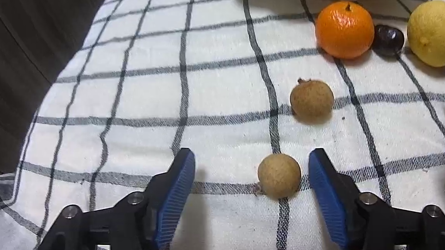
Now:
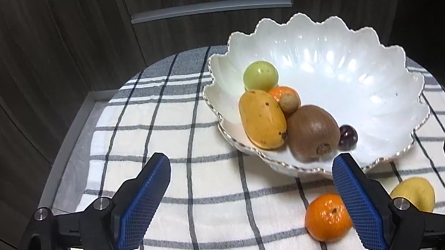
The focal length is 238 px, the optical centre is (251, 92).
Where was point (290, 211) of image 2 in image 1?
[298, 32]
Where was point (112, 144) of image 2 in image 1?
[116, 9]
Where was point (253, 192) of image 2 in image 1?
[257, 19]
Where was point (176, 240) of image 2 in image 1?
[162, 65]
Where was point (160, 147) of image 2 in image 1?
[163, 0]
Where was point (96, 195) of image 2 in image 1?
[89, 48]
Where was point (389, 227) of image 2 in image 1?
on the gripper
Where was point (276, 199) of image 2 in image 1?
[281, 23]
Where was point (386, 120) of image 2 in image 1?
out of view
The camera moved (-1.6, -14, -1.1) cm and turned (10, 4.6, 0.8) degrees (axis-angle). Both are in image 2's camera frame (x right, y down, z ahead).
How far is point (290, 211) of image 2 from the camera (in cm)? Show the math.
Same point in image 1: (298, 32)
Lens distortion: too large to triangulate
Estimated depth ~ 22.1 cm
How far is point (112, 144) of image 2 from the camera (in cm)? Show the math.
Same point in image 1: (116, 9)
Lens distortion: too large to triangulate
Estimated depth ~ 29.2 cm
